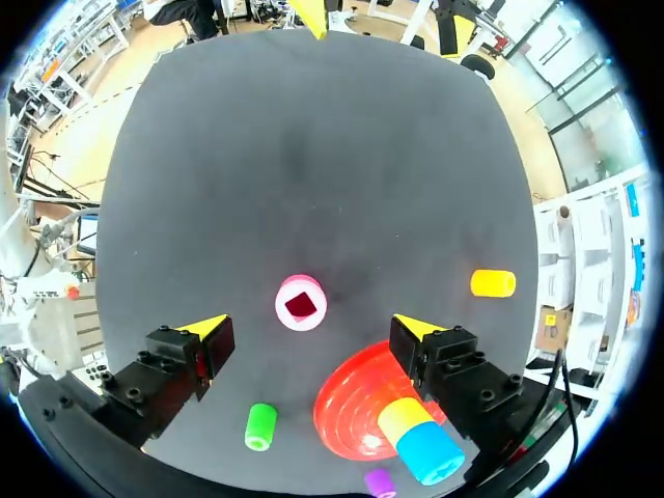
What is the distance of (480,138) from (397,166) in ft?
0.575

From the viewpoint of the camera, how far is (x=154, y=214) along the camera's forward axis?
0.189m

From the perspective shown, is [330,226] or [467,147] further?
[467,147]

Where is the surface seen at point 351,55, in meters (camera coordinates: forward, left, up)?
(0.233, -0.047, 0.276)

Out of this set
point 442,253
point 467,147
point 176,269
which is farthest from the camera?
point 467,147

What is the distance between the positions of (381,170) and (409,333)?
176 mm

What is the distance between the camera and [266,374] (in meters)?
0.180

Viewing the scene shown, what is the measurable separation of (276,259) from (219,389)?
154mm

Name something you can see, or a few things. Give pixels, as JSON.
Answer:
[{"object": "purple cylinder", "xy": [380, 481]}]

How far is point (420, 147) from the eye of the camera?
22.2 cm

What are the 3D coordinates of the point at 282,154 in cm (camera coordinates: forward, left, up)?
(20.7, 3.7, 8.9)

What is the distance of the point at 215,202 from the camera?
19.6 cm

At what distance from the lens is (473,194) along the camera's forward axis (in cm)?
22.1

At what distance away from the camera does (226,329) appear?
3.91 inches

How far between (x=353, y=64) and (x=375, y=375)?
14.73 inches

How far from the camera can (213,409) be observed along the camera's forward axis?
16.8cm

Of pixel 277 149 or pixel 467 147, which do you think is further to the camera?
pixel 467 147

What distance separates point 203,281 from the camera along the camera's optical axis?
7.35 inches
